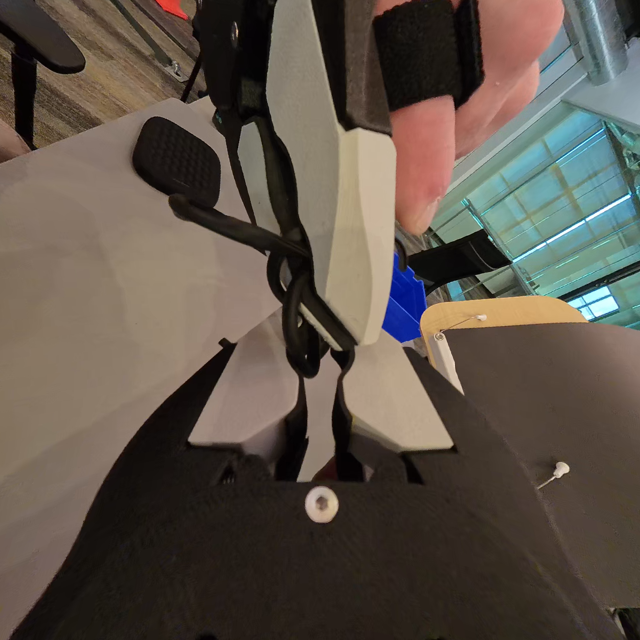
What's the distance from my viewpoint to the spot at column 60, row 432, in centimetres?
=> That's 21.5 centimetres.
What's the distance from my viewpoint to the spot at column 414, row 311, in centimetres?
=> That's 65.6 centimetres.
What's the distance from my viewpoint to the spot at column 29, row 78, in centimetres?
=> That's 54.1 centimetres.
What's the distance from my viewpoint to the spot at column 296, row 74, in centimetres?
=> That's 6.6 centimetres.
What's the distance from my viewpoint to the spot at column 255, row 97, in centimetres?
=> That's 9.7 centimetres.
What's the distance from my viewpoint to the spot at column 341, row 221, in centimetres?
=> That's 6.5 centimetres.
